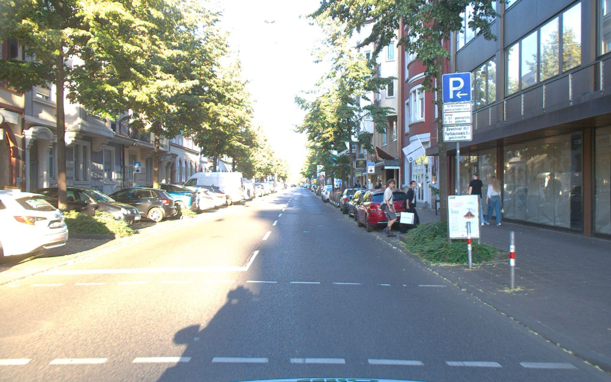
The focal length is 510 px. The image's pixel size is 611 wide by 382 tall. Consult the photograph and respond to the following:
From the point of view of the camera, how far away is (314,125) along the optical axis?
34902 millimetres

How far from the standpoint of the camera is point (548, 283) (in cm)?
815

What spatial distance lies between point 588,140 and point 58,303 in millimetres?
13049

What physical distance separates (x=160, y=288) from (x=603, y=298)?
631cm

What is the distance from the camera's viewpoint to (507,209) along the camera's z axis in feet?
58.3

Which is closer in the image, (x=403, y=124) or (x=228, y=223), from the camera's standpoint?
(x=228, y=223)

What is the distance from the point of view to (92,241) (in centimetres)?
1475

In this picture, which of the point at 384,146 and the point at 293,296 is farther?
the point at 384,146

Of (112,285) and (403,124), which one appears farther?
(403,124)

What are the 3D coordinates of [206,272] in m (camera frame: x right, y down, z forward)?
(-1.89, 1.46, 9.29)

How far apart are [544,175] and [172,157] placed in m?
36.8

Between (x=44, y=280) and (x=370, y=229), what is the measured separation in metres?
12.1

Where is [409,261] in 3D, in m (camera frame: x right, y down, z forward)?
(2.16, 1.53, 11.20)

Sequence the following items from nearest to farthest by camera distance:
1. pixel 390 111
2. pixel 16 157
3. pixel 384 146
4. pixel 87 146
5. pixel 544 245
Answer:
pixel 544 245 → pixel 16 157 → pixel 87 146 → pixel 390 111 → pixel 384 146

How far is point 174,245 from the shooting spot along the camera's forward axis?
45.7ft

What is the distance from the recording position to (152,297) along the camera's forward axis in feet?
23.4

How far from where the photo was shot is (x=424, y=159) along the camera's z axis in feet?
103

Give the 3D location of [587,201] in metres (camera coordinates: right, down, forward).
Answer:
(7.43, 0.36, 13.76)

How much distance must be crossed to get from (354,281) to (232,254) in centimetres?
393

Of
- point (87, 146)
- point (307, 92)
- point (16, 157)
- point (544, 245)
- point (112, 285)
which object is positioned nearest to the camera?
point (112, 285)

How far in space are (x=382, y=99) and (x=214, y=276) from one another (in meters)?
32.9

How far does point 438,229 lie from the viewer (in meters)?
12.8

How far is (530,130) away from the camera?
1421 centimetres
